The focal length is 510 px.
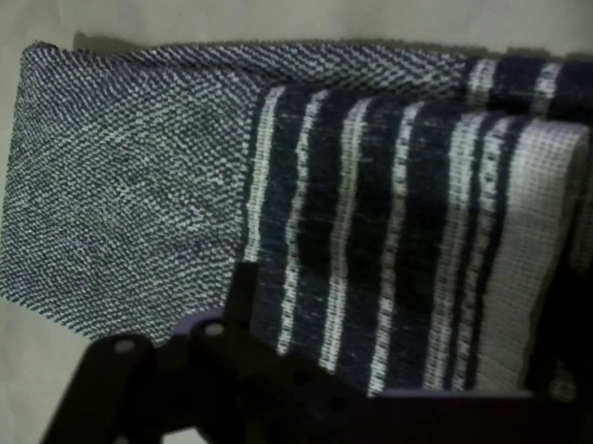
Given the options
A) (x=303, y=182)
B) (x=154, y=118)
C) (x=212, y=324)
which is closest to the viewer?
(x=212, y=324)

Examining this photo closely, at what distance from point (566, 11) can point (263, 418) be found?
0.161 meters

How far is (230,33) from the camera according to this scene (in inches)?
10.02

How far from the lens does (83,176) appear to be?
27.0 cm

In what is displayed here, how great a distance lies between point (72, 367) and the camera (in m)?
0.353

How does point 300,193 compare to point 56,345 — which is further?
point 56,345

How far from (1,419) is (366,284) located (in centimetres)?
39.1

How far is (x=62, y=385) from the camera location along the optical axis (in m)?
0.363

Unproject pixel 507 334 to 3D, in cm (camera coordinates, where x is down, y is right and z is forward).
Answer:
(3.3, 6.3, 14.9)

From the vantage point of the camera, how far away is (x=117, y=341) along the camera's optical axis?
0.107 meters

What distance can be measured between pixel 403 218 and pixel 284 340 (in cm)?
7.1

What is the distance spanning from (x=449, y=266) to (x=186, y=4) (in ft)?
0.663

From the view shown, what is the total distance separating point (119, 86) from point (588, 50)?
20.0cm

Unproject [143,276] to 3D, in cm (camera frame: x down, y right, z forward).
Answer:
(2.7, -7.5, 25.0)

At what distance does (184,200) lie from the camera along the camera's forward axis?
230 millimetres

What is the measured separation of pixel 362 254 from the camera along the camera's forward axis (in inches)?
7.02

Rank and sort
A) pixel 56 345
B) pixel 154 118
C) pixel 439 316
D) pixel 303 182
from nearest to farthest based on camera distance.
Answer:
pixel 439 316, pixel 303 182, pixel 154 118, pixel 56 345

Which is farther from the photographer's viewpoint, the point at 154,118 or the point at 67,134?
the point at 67,134

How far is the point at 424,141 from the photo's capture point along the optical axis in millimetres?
161

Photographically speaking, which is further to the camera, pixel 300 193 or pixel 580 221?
pixel 300 193

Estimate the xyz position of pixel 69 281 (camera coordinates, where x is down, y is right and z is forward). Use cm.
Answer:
(3.3, -12.6, 28.3)

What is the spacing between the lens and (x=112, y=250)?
10.35 inches
